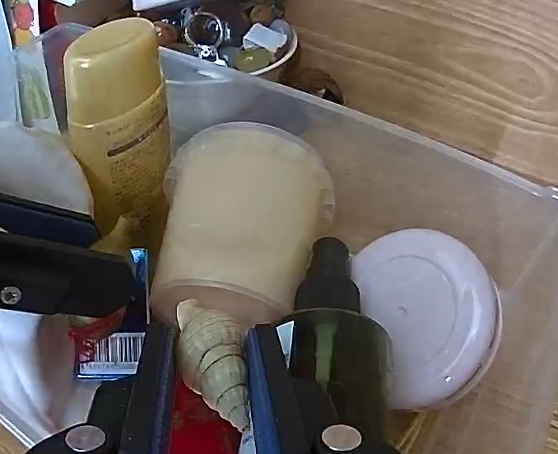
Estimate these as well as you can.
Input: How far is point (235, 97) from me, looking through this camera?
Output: 21.5 cm
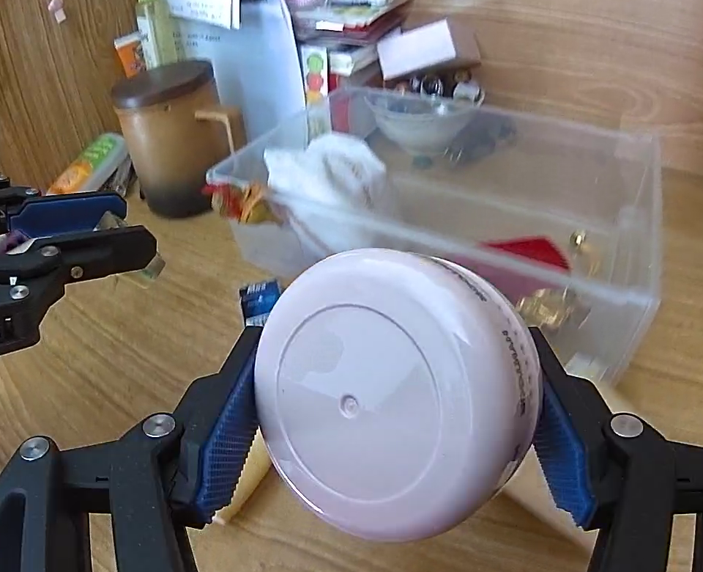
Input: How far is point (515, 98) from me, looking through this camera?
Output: 39.2 cm
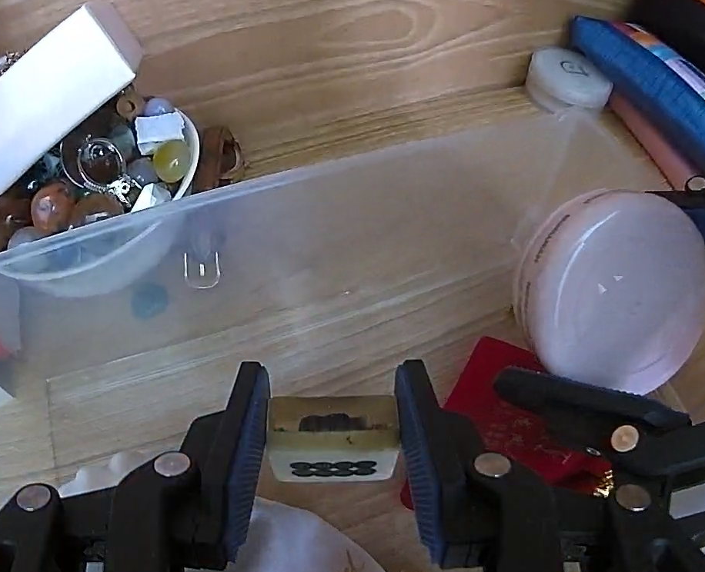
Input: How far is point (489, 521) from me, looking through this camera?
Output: 7.1 cm
